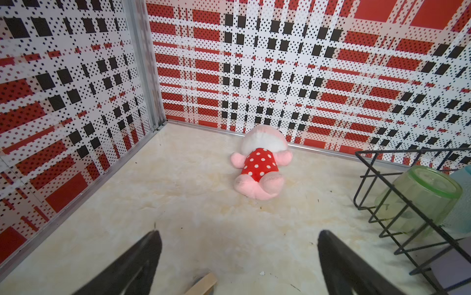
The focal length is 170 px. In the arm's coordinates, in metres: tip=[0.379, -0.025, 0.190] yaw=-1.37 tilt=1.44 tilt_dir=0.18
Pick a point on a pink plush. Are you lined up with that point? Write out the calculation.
Pink plush: at (265, 154)
Going straight down, the gripper lands: below the image
Gap right in the image ~ 0.072 m
Gap up in the image ~ 0.226 m
Image right, in the arm's axes = (cos(yaw), sin(yaw)) = (cos(-1.37), sin(-1.37)) = (0.199, -0.980)
Image up, in the arm's axes = (-sin(yaw), cos(yaw)) = (0.980, 0.199)
Move = gap right * image right + gap up * image up = 0.072 * (0.199, -0.980) + 0.226 * (0.980, 0.199) = (0.236, -0.026) m
Target = tip + move = (0.379, -0.025) + (0.236, -0.026) = (0.615, -0.051) m
Distance to move = sqrt(0.236**2 + (-0.026)**2) = 0.237 m
Lined up (within 0.02 m)? 0.237 >= 0.02, so no
